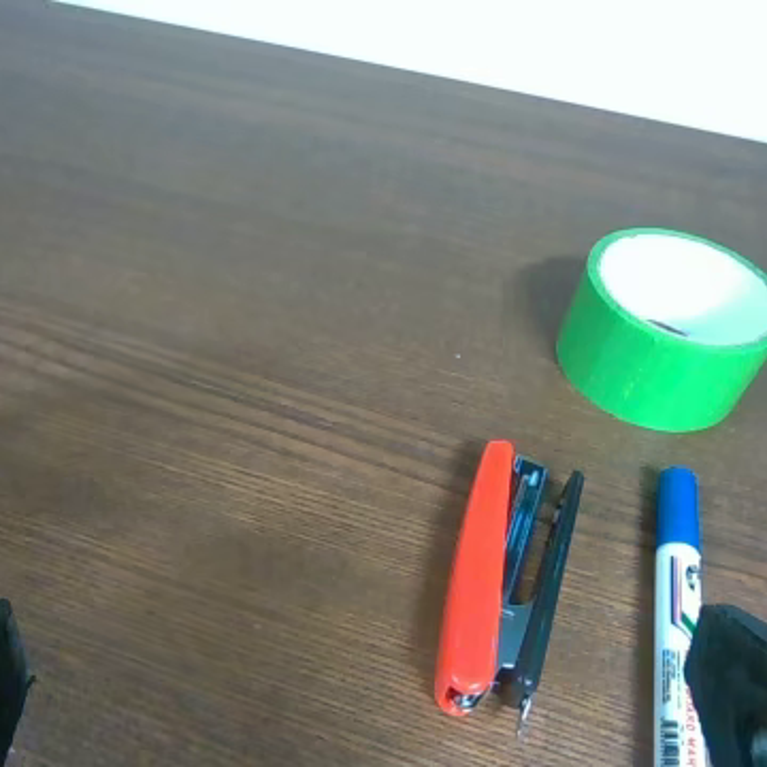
Q1. Should the blue pen at (672, 625) go left or right, in this view, to end up in line with the gripper?
a: right
b: left
A1. b

Q2. Would moving right or moving left take the gripper toward the green tape roll at (680, 354)?
a: right
b: left
A2. a

Q3. Is 9 inches forward too far, in the sense that the gripper's fingertips would go past the blue pen at (672, 625)?
a: Yes
b: No
A3. a

Q4. To reach the blue pen at (672, 625) in this image, which way should the green tape roll at (680, 354) go vertically?
a: down
b: up
A4. a

